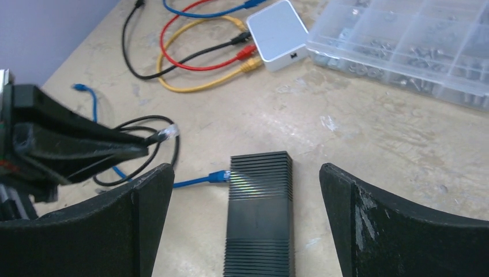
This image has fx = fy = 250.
* **the red plug observed depth:** 367 mm.
* **the red plug lateral offset from jaws:** 2 mm right.
